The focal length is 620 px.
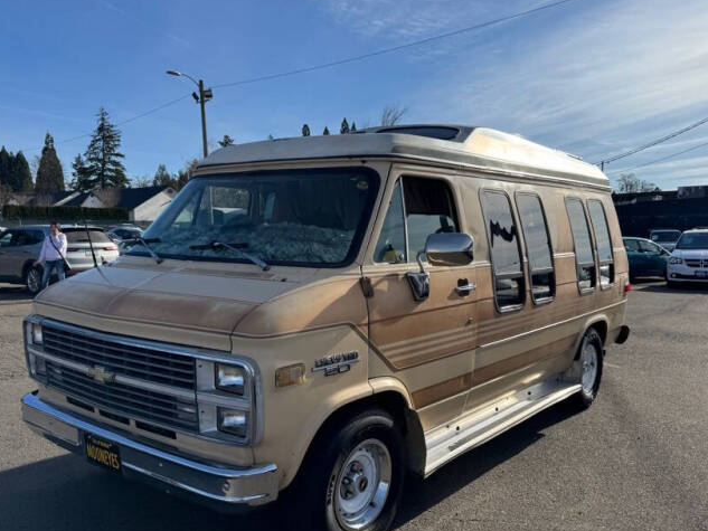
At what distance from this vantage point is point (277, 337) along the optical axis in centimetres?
299

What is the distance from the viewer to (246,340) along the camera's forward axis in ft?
9.70

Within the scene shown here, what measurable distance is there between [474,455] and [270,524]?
2006 millimetres

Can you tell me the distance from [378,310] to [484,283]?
1.26 m

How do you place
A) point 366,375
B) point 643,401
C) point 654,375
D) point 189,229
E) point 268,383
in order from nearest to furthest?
1. point 268,383
2. point 366,375
3. point 189,229
4. point 643,401
5. point 654,375

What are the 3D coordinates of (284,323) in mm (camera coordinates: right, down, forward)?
(-340, 286, 3034)

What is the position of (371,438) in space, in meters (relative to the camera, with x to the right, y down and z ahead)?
(0.10, 1.01, 3.58)

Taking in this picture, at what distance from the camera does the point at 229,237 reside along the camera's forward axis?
409cm

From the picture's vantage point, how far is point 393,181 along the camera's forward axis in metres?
3.87

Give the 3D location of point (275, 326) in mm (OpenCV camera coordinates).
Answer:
(-379, 299, 3001)

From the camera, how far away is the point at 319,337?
10.5ft

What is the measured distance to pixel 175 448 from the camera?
128 inches

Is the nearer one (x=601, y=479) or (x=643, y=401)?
(x=601, y=479)

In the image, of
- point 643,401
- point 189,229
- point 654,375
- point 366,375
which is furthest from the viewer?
point 654,375

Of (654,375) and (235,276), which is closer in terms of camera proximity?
(235,276)

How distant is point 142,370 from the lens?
330 centimetres

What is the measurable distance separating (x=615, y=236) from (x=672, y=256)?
44.0 ft

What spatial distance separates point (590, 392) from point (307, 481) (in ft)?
14.7

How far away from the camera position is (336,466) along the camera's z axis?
329 centimetres

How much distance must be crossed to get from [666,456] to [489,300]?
7.25 feet

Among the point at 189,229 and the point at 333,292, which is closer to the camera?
the point at 333,292

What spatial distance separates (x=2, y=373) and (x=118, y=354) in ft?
16.7

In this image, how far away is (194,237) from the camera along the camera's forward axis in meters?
4.27
